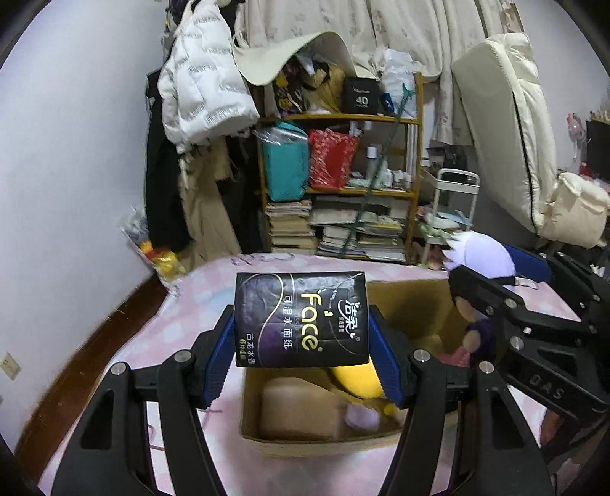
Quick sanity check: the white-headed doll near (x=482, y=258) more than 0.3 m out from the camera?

no

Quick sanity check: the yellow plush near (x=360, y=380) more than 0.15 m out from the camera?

yes

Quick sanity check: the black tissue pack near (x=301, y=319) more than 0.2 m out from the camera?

no

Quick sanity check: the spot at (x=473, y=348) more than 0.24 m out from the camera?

no

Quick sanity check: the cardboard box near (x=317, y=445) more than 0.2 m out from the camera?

no

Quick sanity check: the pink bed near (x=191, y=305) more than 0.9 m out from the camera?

no

